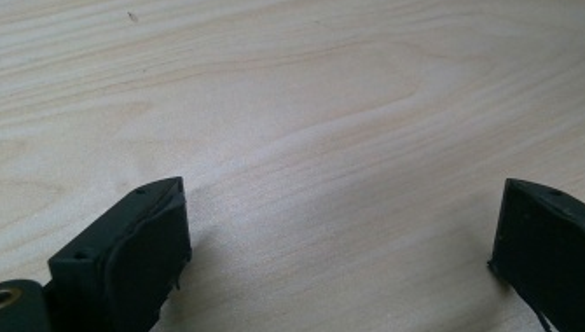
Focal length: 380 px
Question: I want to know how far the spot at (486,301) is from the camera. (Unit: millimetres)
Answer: Looks like 95 mm.

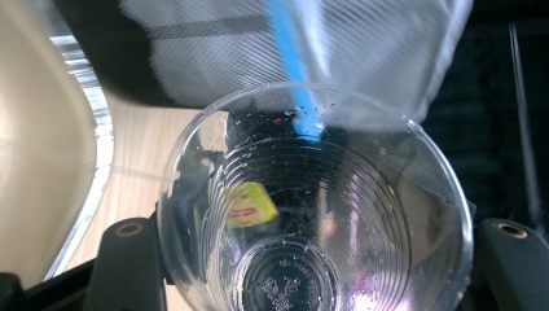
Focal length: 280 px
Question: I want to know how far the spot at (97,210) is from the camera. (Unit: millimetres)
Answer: Looks like 264 mm.

